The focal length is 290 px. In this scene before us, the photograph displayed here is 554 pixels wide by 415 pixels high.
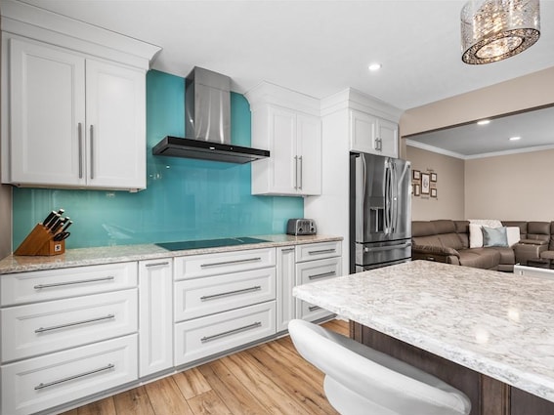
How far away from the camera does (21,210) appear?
195cm

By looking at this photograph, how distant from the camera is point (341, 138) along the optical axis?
3081 mm

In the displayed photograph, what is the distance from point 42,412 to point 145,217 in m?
1.35

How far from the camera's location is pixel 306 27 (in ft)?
6.37

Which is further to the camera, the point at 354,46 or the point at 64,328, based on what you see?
the point at 354,46

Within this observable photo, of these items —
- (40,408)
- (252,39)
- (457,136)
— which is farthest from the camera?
(457,136)

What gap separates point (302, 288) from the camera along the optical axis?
113 centimetres

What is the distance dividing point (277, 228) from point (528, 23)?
2.57 m

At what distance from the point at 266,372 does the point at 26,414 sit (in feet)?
4.44

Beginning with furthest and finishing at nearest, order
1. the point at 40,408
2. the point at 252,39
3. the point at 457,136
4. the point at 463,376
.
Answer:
the point at 457,136
the point at 252,39
the point at 40,408
the point at 463,376

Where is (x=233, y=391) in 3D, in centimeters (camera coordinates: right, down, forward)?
(-28, 118, 184)

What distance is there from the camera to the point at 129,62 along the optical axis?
210 centimetres

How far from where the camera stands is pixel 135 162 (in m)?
2.12

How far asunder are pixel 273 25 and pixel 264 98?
0.94 meters

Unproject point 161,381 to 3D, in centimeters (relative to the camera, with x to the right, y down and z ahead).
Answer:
(-78, 118, 194)

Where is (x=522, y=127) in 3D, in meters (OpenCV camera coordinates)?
(3.92, -1.28, 4.50)

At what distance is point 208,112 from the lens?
253 centimetres

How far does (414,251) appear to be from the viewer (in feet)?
14.1

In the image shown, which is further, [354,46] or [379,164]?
[379,164]

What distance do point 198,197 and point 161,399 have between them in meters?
1.59

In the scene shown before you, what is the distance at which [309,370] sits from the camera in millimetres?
2073

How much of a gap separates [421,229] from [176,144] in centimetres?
422

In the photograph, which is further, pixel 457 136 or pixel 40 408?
pixel 457 136
